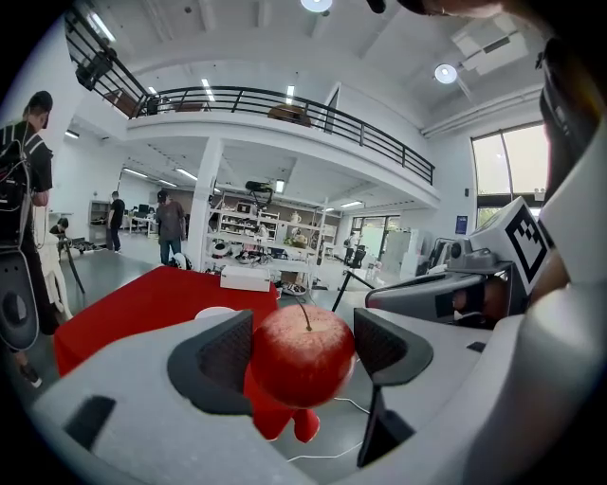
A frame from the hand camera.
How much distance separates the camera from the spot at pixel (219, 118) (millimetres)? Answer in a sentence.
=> The camera sees the spot at pixel (219, 118) at a depth of 1730 mm.
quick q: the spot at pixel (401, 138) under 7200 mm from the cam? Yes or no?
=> Yes
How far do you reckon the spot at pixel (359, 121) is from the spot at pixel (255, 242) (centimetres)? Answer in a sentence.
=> The real-world distance between the spot at pixel (359, 121) and the spot at pixel (255, 242) is approximately 336.0 cm.
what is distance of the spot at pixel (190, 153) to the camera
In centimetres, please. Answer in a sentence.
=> Relative to the camera, the spot at pixel (190, 153) sits at a depth of 283.4 cm.
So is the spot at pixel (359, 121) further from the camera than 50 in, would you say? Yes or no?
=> Yes
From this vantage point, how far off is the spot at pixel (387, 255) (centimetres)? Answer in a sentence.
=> In camera coordinates, the spot at pixel (387, 255) has a depth of 433.3 cm.
